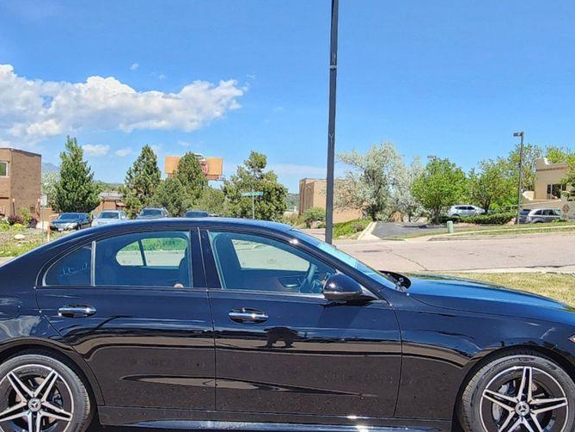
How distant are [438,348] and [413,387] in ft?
0.93

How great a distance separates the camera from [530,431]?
355 cm

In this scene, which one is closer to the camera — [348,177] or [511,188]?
[348,177]

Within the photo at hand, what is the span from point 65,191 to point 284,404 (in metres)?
53.5

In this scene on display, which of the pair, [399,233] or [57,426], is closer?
[57,426]

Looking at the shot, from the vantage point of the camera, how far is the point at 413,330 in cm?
348

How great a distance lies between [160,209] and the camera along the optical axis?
1397 inches

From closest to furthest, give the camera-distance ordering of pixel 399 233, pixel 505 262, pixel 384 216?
pixel 505 262 → pixel 399 233 → pixel 384 216

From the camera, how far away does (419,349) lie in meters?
3.46

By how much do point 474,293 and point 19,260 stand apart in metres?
3.11

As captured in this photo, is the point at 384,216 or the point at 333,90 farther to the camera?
the point at 384,216

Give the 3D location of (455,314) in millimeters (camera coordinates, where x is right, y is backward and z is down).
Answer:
(1045, -3545, 618)

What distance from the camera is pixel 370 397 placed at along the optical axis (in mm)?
3466

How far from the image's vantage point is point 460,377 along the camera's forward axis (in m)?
3.50

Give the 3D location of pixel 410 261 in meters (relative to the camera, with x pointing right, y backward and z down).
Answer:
(3.55, -16.45, 1.33)

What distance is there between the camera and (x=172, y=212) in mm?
52414

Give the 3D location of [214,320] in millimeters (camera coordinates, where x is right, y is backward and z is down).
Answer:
(-460, -3435, 657)

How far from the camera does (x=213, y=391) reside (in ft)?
11.2

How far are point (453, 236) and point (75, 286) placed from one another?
2531 centimetres

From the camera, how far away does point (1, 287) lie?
3.51 metres

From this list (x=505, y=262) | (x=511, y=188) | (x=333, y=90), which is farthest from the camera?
(x=511, y=188)

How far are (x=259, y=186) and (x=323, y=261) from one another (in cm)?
4846

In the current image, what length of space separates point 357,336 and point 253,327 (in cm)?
65
